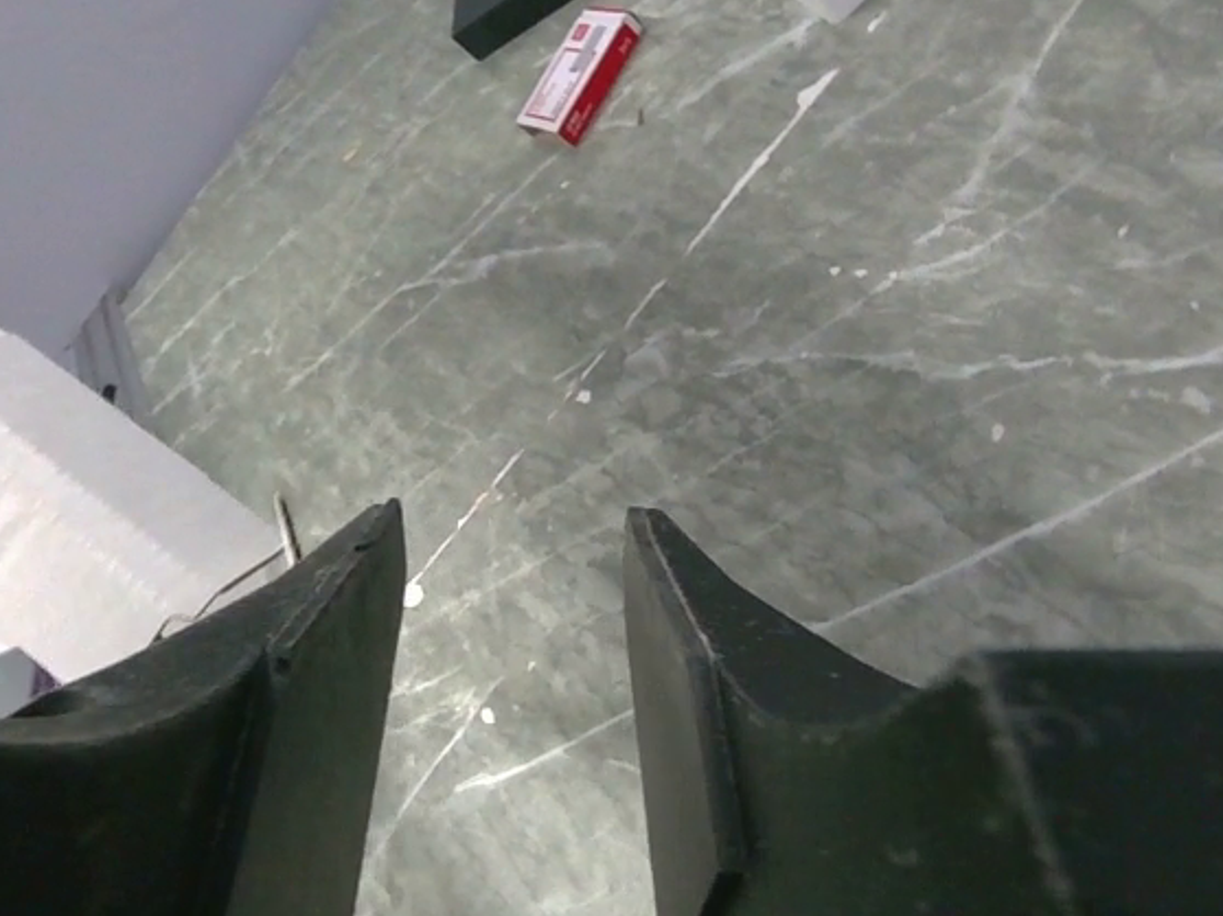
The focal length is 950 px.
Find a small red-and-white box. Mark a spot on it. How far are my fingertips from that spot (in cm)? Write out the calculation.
Where the fingertips would meet: at (515, 527), depth ≈ 14.9 cm
Small red-and-white box: at (601, 38), depth ≈ 49.4 cm
Forward = object depth − fingertip depth = 49.4 − 14.9 = 34.5 cm
Right of the fingertips ≈ 3.2 cm
Down from the fingertips ≈ -21.1 cm
Distance = √(forward² + right² + down²) = √(34.5² + 3.2² + (-21.1)²) = 40.6 cm
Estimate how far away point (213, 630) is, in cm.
9.5
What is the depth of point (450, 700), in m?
0.412
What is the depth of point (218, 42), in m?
0.773
